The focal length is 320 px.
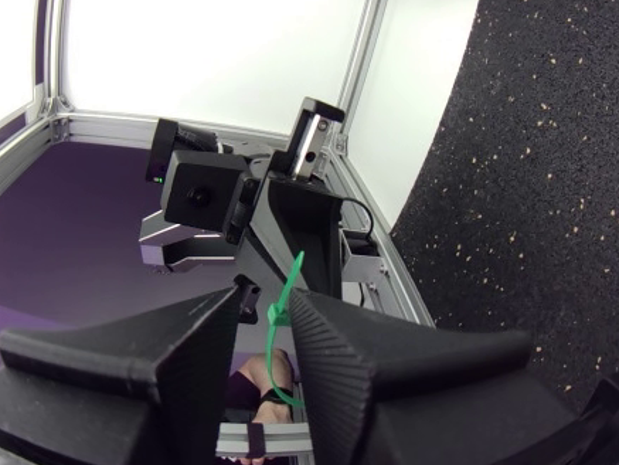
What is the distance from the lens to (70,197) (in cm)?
144.9

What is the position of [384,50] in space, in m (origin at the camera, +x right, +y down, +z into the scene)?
(0.173, -0.384, 0.601)

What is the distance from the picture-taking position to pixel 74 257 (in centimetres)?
128.5

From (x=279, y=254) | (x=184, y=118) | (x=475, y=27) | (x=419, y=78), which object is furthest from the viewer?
(x=184, y=118)

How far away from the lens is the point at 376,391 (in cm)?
4.0

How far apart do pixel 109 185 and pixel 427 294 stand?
5.913 feet

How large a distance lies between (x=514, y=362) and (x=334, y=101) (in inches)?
31.54

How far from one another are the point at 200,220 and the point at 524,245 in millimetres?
299

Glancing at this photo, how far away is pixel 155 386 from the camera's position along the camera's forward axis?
36 millimetres

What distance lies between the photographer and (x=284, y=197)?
0.18 m

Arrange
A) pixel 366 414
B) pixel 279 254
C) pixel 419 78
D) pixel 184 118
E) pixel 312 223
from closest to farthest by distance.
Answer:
pixel 366 414, pixel 279 254, pixel 312 223, pixel 419 78, pixel 184 118

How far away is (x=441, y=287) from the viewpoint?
0.39 meters

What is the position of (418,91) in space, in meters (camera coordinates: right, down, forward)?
(0.190, -0.232, 0.486)

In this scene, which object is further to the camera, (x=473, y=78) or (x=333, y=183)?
(x=333, y=183)

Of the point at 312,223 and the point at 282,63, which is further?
the point at 282,63

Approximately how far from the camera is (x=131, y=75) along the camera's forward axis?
0.62 m

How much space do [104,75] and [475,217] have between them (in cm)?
81.7

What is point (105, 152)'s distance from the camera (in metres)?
1.70

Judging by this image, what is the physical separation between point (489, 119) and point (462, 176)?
0.08 m

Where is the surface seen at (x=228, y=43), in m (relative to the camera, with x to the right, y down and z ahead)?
(-0.175, -0.432, 0.628)

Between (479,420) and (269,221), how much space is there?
14.2 centimetres

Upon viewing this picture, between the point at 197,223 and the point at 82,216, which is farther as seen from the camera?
the point at 82,216

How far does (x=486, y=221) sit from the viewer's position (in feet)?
1.07
